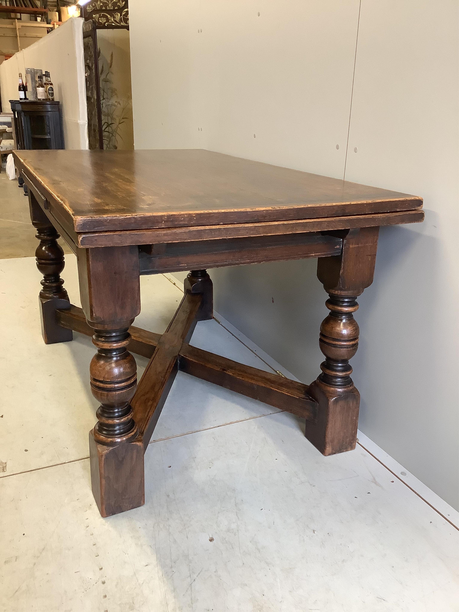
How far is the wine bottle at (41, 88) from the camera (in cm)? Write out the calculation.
Endpoints: (40, 74), (41, 100)
Actual size ≈ 27.1 cm
Apparent size = sqrt((41 - 40)^2 + (100 - 74)^2) = 26 px
Focal length ≈ 520 px
Depth = focal length * actual size / apparent size = 520 * 27.1 / 26 = 542.0 cm
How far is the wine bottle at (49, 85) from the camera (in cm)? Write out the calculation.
Endpoints: (46, 70), (50, 100)
Actual size ≈ 31.2 cm
Apparent size = sqrt((50 - 46)^2 + (100 - 70)^2) = 30 px
Depth = focal length * actual size / apparent size = 520 * 31.2 / 30 = 540.8 cm
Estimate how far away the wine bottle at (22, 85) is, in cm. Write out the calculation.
Endpoints: (20, 72), (21, 100)
Actual size ≈ 29.7 cm
Apparent size = sqrt((21 - 20)^2 + (100 - 72)^2) = 28 px
Depth = focal length * actual size / apparent size = 520 * 29.7 / 28 = 551.6 cm
